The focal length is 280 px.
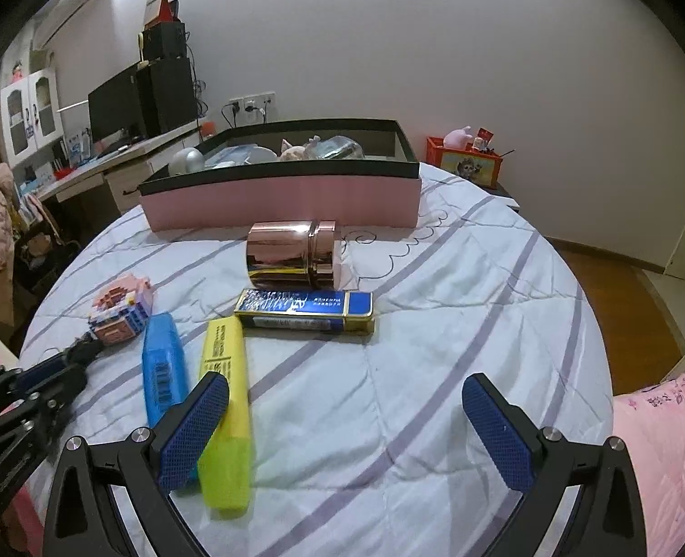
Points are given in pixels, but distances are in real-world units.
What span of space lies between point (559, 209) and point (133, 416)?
193.9cm

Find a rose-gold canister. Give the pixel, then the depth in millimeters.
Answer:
(293,255), 157 millimeters

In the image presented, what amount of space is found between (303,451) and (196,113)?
152.1 cm

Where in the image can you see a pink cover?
(667, 439)

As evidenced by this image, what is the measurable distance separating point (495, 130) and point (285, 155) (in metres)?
1.336

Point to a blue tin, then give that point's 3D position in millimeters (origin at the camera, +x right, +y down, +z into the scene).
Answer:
(306,310), at (-19, 17, 149)

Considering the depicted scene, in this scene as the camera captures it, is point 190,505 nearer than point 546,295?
Yes

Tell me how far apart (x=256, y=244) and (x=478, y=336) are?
13.9 cm

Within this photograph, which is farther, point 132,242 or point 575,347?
point 132,242

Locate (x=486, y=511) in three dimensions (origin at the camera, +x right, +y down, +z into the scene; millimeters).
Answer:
(58, 92, 71)

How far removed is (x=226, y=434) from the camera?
0.313 ft

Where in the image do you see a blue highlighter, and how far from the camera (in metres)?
(163, 367), 0.118 metres

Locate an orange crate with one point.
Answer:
(467, 160)

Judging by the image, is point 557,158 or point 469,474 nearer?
point 469,474

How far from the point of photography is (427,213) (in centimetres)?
25.0

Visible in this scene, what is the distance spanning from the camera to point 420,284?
177 millimetres

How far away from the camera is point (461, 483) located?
0.084 m

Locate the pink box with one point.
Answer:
(281, 201)

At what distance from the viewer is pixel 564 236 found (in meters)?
1.404

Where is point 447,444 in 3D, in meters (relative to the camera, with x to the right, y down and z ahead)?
(0.045, 0.070, 0.098)

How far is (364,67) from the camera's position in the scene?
1002mm

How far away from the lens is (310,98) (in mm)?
1122

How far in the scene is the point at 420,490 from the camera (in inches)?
3.31
